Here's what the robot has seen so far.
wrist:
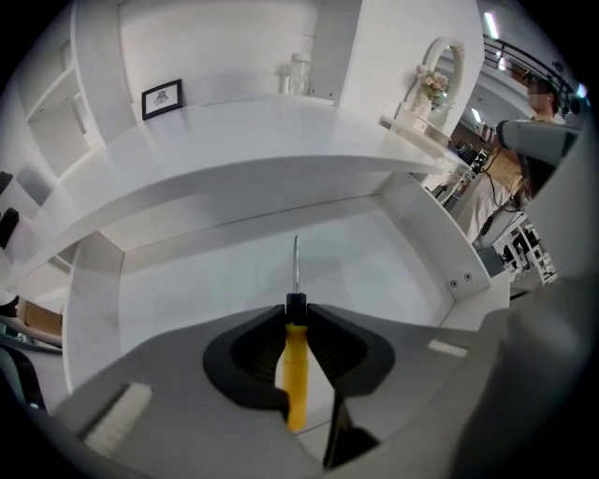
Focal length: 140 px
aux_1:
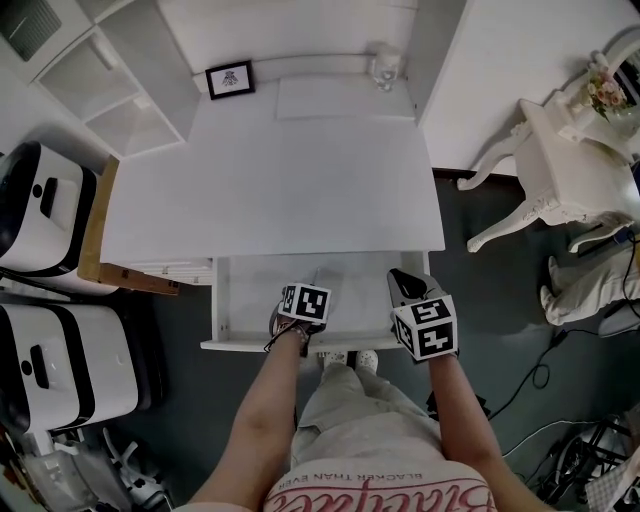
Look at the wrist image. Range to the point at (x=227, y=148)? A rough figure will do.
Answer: 92 millimetres
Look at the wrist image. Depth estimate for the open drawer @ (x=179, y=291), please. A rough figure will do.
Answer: 154 millimetres
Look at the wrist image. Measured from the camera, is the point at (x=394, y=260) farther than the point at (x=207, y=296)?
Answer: Yes
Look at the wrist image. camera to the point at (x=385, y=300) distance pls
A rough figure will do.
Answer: 177 millimetres
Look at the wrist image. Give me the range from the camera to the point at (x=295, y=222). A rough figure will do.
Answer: 238 millimetres
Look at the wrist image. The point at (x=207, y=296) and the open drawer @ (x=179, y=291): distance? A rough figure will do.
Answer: 45 millimetres
